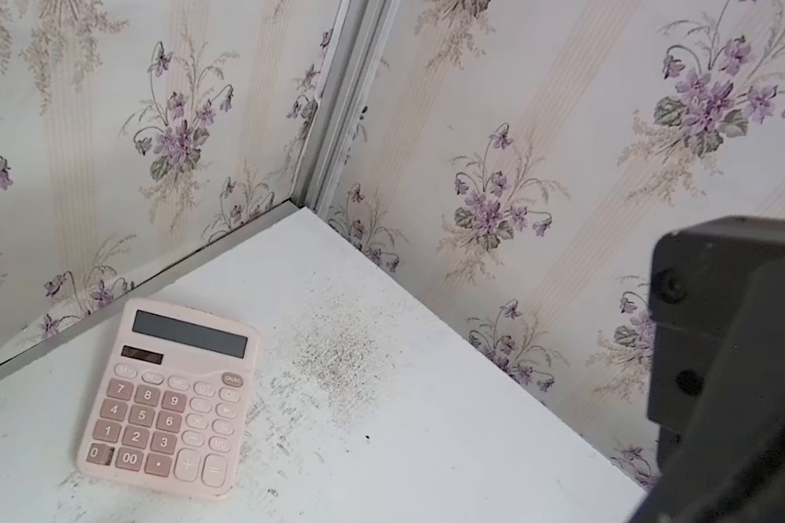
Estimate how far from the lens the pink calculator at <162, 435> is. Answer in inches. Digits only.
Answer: 17.2
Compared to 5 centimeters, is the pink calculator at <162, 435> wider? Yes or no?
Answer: yes
